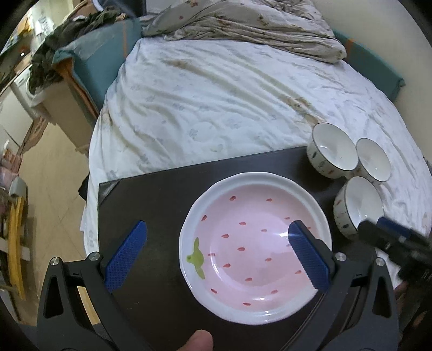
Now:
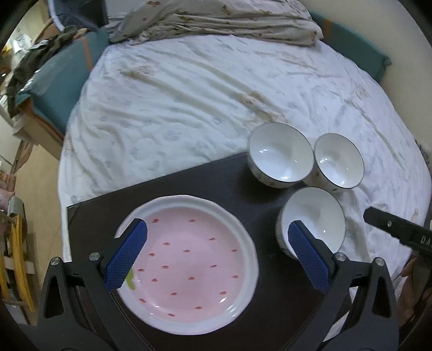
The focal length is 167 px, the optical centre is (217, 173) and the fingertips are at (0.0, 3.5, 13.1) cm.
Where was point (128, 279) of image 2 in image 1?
[197, 267]
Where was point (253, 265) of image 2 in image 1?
[326, 240]
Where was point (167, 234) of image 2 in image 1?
[243, 213]
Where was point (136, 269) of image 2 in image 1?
[206, 254]
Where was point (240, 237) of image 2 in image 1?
[315, 214]
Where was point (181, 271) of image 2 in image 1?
[257, 253]
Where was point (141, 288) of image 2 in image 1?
[213, 276]
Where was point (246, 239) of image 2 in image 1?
[321, 216]
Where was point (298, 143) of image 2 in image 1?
[343, 142]
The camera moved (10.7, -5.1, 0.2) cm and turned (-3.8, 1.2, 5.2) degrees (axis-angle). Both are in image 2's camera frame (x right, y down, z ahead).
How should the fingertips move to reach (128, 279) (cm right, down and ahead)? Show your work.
In image 1: (197, 267)
Lens distortion: too large to triangulate
Depth by eye: about 17.3 cm
Right of the camera: about -12.5 cm
Down from the camera: about 14.9 cm
Offset = (right, down, depth) - fingertips = (-12.5, 14.9, 17.3) - (0.0, 3.5, 13.1) = (-12.5, 11.4, 4.2) cm
Between the fingers? no
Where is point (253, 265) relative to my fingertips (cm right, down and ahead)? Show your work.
In image 1: (326, 240)
Lens distortion: too large to triangulate
Depth by eye: about 18.5 cm
Right of the camera: about 4.5 cm
Down from the camera: about 11.7 cm
Offset = (right, down, depth) - fingertips = (4.5, 11.7, 18.5) - (0.0, 3.5, 13.1) = (4.5, 8.2, 5.4) cm
Between the fingers? no
